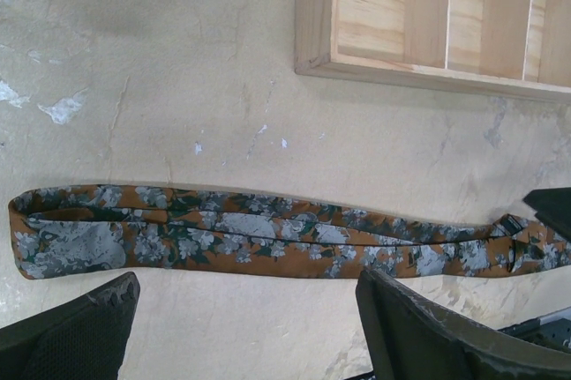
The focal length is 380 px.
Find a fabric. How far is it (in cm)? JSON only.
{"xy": [88, 228], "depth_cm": 21.6}
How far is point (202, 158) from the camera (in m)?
0.278
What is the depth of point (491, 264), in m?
0.438
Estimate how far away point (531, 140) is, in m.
0.462
